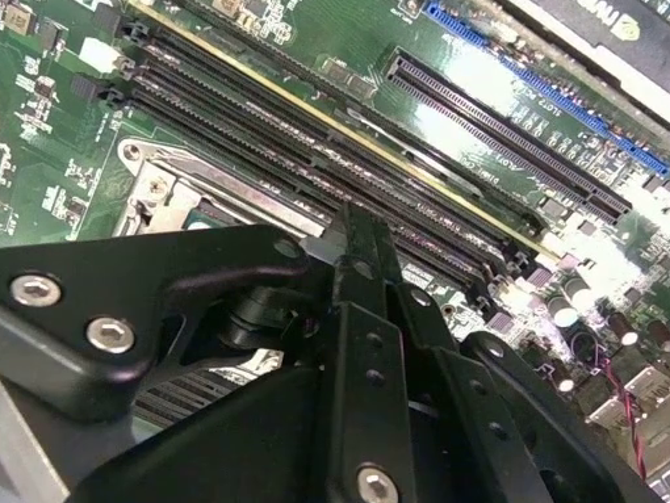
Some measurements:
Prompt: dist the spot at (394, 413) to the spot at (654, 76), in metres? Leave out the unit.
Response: 0.074

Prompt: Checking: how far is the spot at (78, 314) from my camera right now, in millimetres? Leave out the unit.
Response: 69

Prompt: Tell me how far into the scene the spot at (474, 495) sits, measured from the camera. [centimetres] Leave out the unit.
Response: 7.4

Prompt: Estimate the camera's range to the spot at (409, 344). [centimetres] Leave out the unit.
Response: 10.8

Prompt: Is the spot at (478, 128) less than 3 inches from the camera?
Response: Nope

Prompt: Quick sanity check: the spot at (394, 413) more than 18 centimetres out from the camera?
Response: Nope

